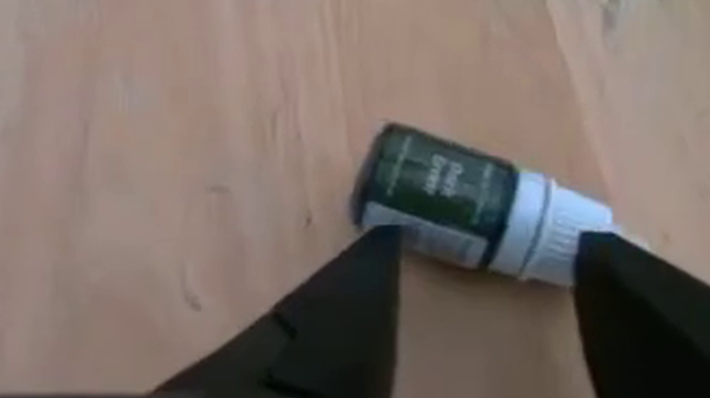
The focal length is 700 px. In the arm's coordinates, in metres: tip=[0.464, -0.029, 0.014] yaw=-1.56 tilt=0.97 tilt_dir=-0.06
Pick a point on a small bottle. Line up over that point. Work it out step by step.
Small bottle: at (488, 215)
Spot straight below the gripper: (483, 256)
Gap right in the image ≈ 0.000 m
Gap up in the image ≈ 0.006 m
Image right, in the arm's axes = (cos(yaw), sin(yaw)) = (cos(-1.56), sin(-1.56)) = (0.011, -1.000)
Image up, in the arm's axes = (-sin(yaw), cos(yaw)) = (1.000, 0.011)
Move = gap right · image right + gap up · image up = 0.000 · (0.011, -1.000) + 0.006 · (1.000, 0.011) = (0.006, 0.000) m
Target = tip + move = (0.464, -0.029) + (0.006, 0.000) = (0.470, -0.029) m
Distance to move = √(0.006² + 0.000²) = 0.006 m
Lined up already (within 0.02 m)? 0.006 < 0.02, so yes
